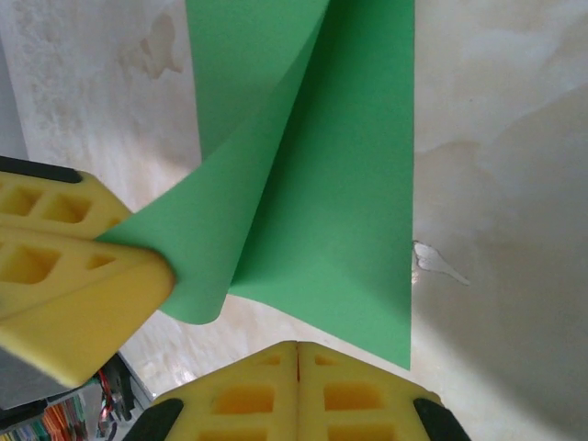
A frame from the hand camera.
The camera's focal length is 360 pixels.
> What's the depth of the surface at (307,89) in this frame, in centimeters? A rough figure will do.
11
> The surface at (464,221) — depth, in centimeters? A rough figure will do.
8
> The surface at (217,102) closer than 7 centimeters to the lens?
no
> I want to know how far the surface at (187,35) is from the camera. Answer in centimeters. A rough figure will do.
15
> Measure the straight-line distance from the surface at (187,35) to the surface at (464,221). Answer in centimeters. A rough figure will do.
14
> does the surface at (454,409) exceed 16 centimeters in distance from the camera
no
